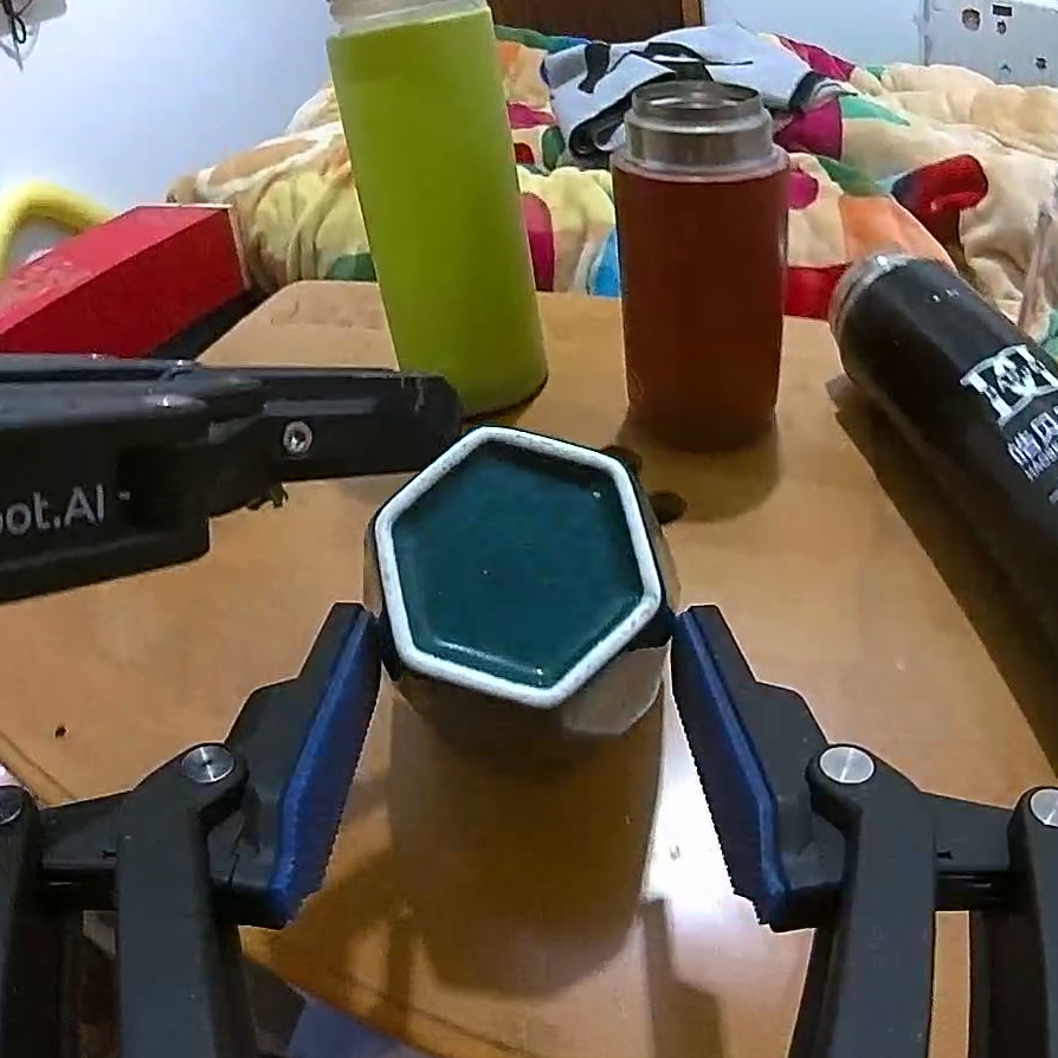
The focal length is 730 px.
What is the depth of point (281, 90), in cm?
175.9
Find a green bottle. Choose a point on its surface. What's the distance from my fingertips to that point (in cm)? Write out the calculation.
Where the fingertips would meet: pixel (522, 647), depth ≈ 12.9 cm
Green bottle: pixel (412, 51), depth ≈ 21.8 cm
Forward = object depth - fingertip depth = 21.8 - 12.9 = 8.9 cm
Right of the fingertips ≈ -3.6 cm
Down from the fingertips ≈ -16.8 cm
Distance = √(forward² + right² + down²) = √(8.9² + (-3.6)² + (-16.8)²) = 19.3 cm
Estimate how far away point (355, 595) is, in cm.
24.0
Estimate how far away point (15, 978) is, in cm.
4.1
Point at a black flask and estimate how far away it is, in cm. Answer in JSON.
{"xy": [1037, 484], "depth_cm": 16.6}
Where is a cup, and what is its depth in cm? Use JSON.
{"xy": [701, 174], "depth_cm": 20.8}
